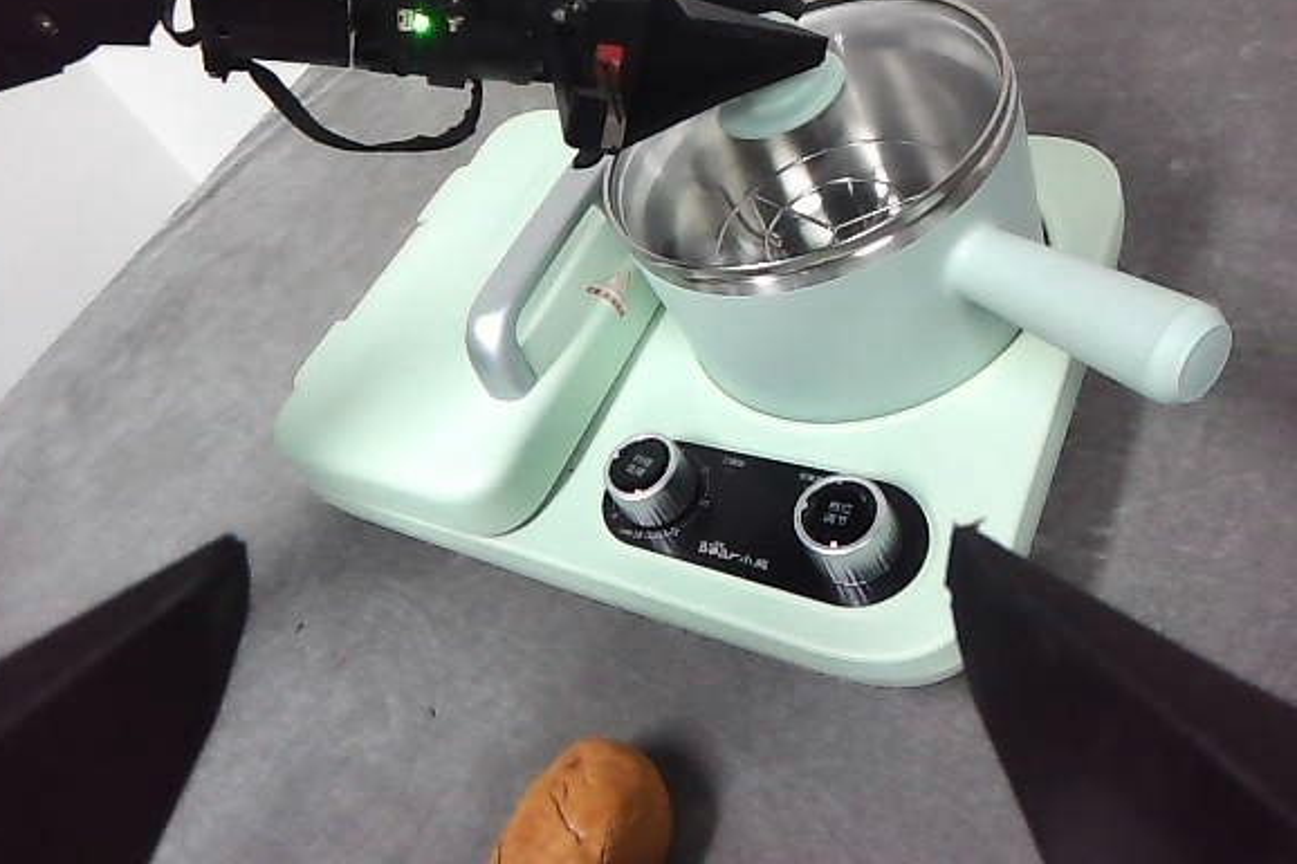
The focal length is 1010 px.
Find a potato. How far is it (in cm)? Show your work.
Pixel: (584, 809)
Edge pixels: (519, 800), (669, 800)
Apparent span = 669 - 519 = 150 px
Real span ≈ 5.4 cm
Distance from the camera = focal length · real span / apparent span = 1010 · 5.4 / 150 = 36.4 cm
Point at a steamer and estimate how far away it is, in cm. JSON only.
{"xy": [874, 328], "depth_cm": 35.6}
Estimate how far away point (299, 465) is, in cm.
49.2
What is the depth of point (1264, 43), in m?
0.506
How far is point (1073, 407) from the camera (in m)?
0.420
